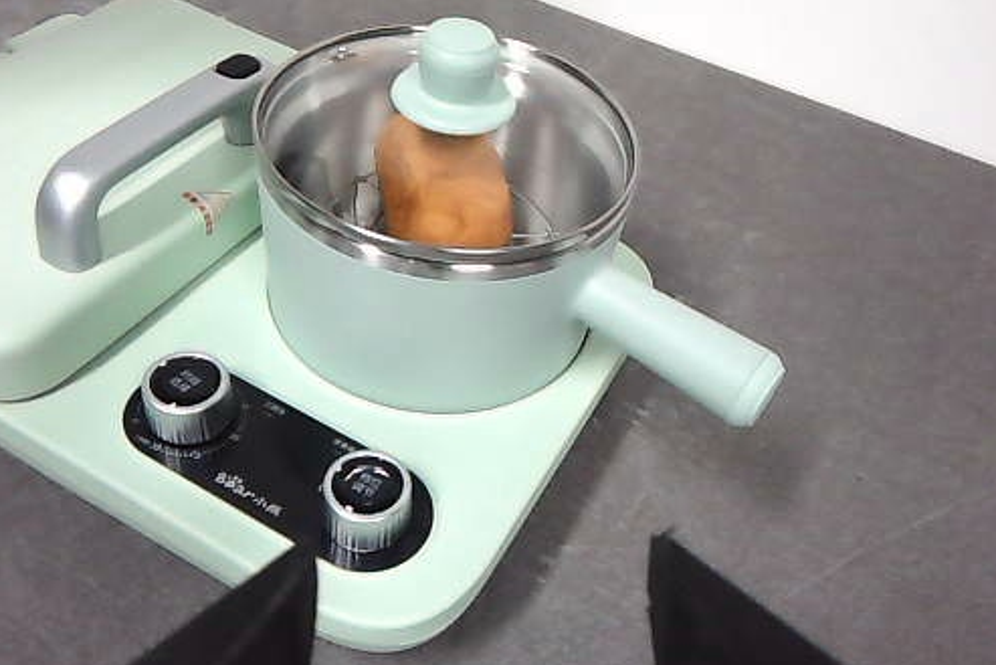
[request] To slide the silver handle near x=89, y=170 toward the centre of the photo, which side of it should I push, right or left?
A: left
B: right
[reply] A
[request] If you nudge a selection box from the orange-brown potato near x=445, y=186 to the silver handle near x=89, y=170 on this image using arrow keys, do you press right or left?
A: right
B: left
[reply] B
